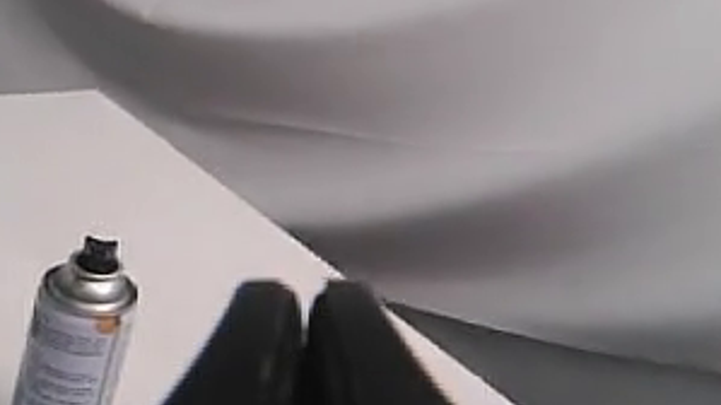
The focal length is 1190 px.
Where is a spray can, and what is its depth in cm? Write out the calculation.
Pixel: (83, 314)
Endpoints: (24, 358), (116, 380)
Size in pixels = sqrt((116 - 24)^2 + (380 - 358)^2) = 95 px
Physical size ≈ 5.7 cm
Depth = focal length * physical size / size in pixels = 1190 * 5.7 / 95 = 71.4 cm
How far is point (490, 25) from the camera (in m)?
1.241
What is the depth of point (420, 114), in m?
1.328
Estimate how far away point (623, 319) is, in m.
1.185
